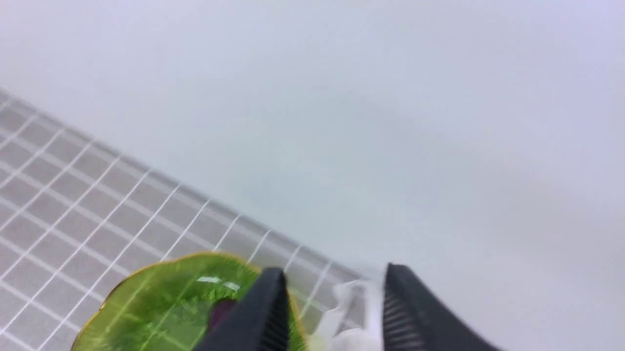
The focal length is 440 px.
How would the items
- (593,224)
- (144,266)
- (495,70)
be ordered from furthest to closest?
(144,266) > (593,224) > (495,70)

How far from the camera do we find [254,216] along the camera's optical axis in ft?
1.974

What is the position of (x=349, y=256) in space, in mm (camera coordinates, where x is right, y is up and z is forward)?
(36, -95, 576)

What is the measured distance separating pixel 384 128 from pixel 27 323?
473mm

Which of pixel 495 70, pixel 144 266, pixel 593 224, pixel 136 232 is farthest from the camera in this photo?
pixel 136 232

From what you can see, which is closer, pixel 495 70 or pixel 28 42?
pixel 495 70

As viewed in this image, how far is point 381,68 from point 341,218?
0.241 metres

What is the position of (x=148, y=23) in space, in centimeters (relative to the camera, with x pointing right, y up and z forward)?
(-15.6, 14.5, 40.2)

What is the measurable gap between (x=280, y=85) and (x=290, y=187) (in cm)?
16.4

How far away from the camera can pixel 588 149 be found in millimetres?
297

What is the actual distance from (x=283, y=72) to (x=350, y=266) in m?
0.302

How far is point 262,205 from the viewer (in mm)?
590

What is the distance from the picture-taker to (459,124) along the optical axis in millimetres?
329

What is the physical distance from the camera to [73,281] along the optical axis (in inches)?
21.52

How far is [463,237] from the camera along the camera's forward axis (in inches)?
17.36

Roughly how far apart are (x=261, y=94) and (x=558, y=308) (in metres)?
0.371

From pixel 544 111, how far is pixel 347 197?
234 mm

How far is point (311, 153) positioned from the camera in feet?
1.465

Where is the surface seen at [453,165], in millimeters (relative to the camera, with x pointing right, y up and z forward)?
(108, 15, 366)

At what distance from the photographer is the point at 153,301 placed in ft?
1.712

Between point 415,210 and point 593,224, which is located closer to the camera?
point 593,224

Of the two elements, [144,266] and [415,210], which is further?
[144,266]

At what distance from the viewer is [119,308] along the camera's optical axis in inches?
19.83
